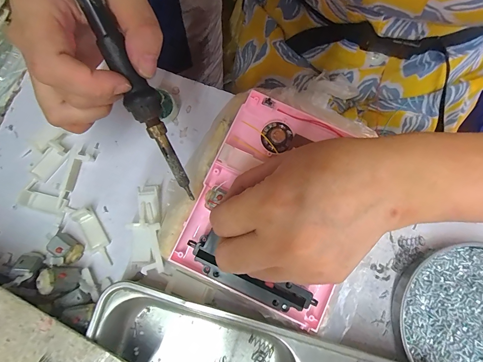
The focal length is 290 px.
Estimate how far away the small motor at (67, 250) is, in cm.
26.0
